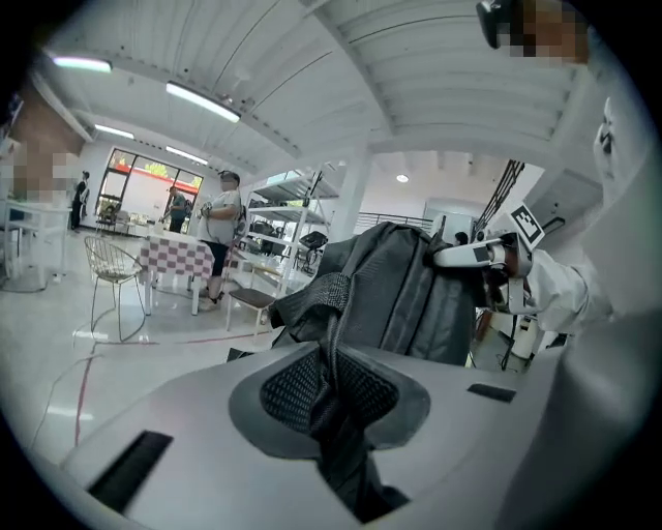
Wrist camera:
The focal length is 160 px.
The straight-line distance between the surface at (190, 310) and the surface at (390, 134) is 309.0 centimetres.
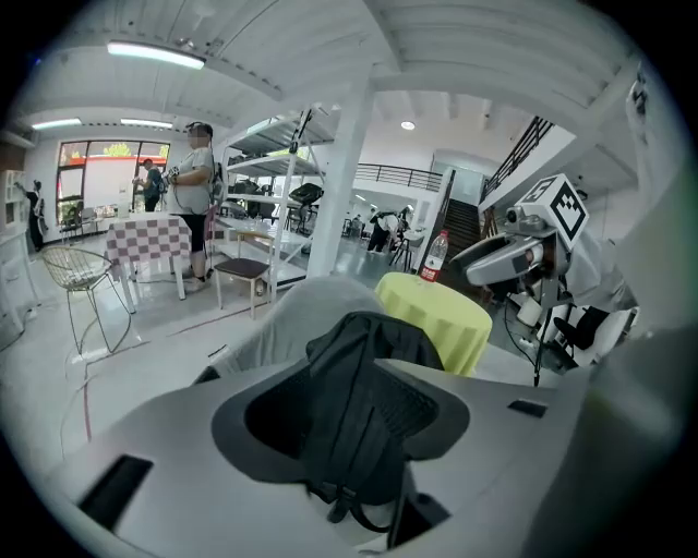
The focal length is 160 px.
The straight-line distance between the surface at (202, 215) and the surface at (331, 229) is 125.1 centimetres.
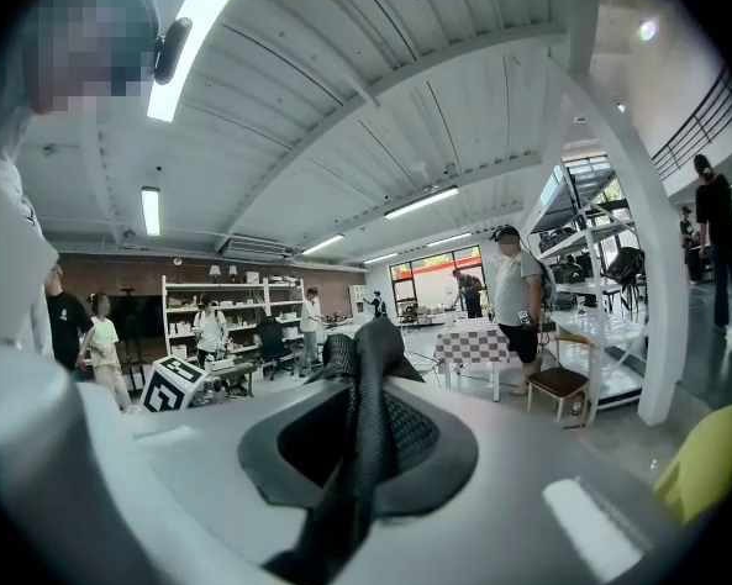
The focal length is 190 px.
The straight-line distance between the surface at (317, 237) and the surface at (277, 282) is 131.0 centimetres.
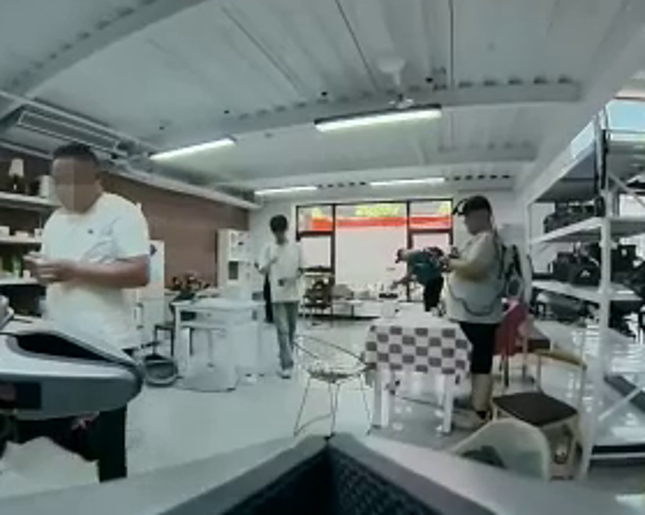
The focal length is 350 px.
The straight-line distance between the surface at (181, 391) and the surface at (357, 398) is 142.4 centimetres.
